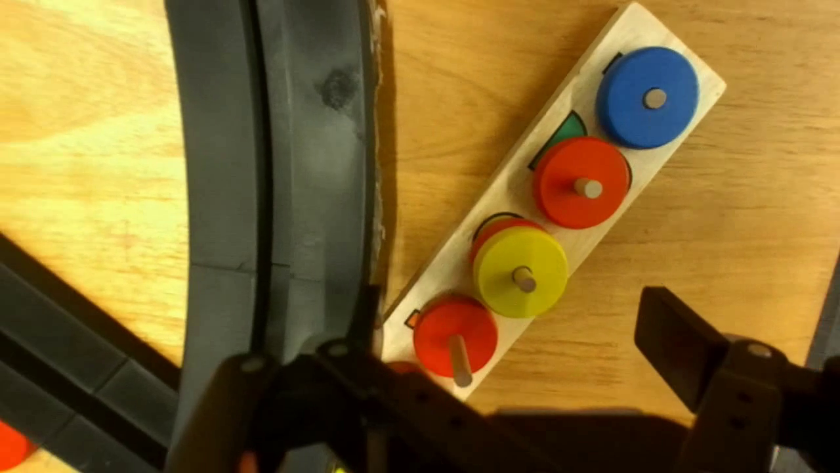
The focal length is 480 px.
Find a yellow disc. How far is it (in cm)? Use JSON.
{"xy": [504, 289], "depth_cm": 18.4}
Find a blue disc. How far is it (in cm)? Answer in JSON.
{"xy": [646, 128], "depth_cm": 17.9}
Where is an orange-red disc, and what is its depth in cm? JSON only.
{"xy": [558, 190], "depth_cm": 18.1}
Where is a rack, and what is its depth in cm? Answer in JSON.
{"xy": [508, 190], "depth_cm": 19.8}
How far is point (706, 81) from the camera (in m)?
0.19
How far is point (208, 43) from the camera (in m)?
0.17
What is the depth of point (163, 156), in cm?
20.1
